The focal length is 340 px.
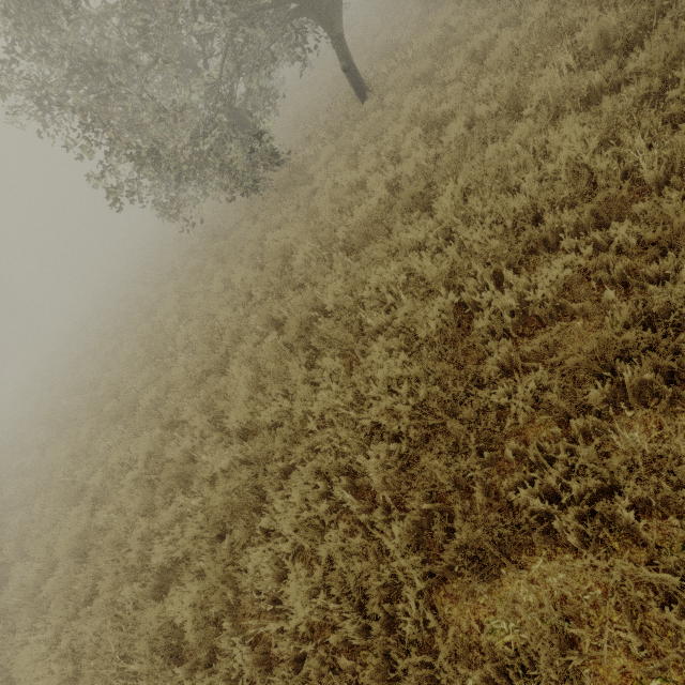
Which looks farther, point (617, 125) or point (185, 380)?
point (185, 380)

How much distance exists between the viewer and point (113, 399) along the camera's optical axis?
33.4 feet

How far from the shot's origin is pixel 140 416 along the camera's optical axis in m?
7.50

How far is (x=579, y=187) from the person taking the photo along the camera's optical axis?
3795mm

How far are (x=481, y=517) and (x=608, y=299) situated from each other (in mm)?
2189

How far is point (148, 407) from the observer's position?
8.01 meters

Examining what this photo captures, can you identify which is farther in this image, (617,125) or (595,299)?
(617,125)

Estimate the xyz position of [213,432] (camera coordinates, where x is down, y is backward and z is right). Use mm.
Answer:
(1541, -5836, -2198)

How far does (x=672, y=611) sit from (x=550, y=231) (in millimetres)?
3278

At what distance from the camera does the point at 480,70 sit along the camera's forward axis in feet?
21.7

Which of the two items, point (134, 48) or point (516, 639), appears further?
point (134, 48)

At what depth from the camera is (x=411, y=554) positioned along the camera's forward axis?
2770 mm

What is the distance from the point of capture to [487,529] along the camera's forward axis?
2430 millimetres

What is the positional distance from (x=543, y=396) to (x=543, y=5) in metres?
7.79

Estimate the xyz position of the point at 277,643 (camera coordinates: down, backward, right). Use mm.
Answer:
(2742, -3117, -589)

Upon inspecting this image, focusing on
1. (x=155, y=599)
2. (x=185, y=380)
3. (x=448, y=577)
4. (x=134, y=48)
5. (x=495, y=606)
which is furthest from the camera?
(x=134, y=48)

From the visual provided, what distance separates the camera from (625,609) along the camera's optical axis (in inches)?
80.4

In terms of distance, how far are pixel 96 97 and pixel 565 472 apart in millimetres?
11728

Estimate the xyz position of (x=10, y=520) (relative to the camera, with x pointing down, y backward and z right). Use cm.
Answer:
(485, -933, -905)

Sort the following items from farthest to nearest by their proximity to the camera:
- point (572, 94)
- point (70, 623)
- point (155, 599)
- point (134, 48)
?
point (134, 48)
point (70, 623)
point (155, 599)
point (572, 94)

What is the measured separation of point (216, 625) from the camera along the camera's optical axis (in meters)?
3.99

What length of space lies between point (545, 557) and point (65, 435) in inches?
509

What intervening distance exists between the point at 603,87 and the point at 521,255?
119 inches
